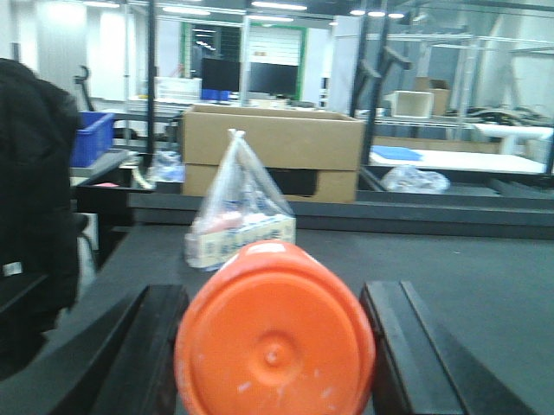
[request] Estimate the distance between the camera and point (x=48, y=180). I need it in centimeters.
[reply] 105.4 cm
[request] What's farther from the viewpoint: point (x=31, y=126) or point (x=116, y=373)?
[reply] point (x=31, y=126)
[request] How far does point (x=99, y=124) lie from the point of view of this shot? I need it in centimeters.
[reply] 163.9 cm
